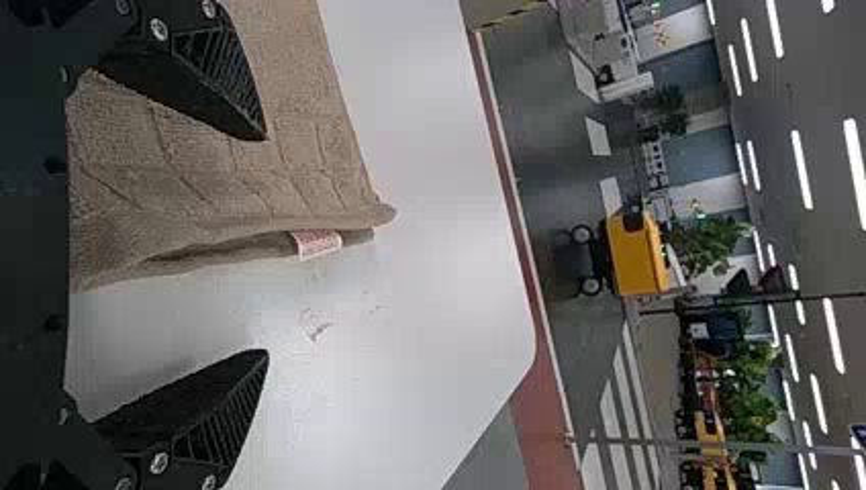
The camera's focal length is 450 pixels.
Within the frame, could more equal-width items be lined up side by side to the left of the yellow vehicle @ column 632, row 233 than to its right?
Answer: yes
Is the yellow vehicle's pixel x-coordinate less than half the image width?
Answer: no
